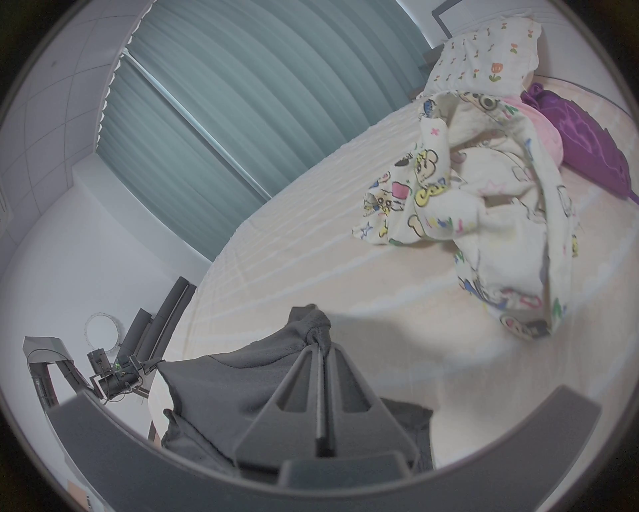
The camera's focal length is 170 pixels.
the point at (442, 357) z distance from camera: 110 millimetres
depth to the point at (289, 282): 328 millimetres
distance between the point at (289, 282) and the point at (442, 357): 271 millimetres
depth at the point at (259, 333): 283 millimetres
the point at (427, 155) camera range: 130 millimetres
